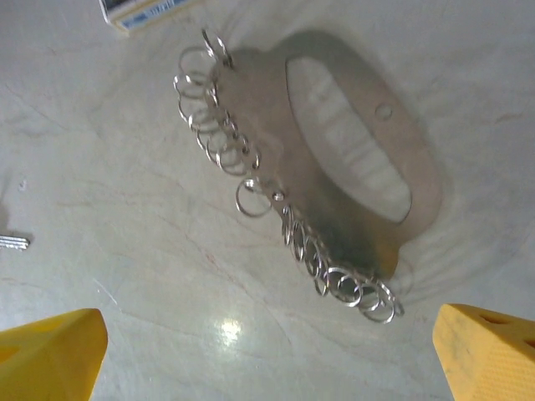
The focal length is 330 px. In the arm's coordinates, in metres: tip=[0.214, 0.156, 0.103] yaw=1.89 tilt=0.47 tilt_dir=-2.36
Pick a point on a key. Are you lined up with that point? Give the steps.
Key: pixel (13, 242)
Where the gripper would land: (304, 258)
Error right in the image ≈ -0.208 m
Error up in the image ≈ 0.001 m
Image right, in the arm's axes = (cos(yaw), sin(yaw)) = (cos(1.89), sin(1.89)) = (-0.314, 0.949)
Image up, in the arm's axes = (-sin(yaw), cos(yaw)) = (-0.949, -0.314)
Move = error right × image right + error up × image up = -0.208 × (-0.314, 0.949) + 0.001 × (-0.949, -0.314) = (0.064, -0.198) m
New position = tip + move = (0.214, 0.156) + (0.064, -0.198) = (0.278, -0.042) m
Distance to move = √(0.064² + (-0.198)²) = 0.208 m
Lined up (within 0.02 m)? 0.208 ≥ 0.02, so no
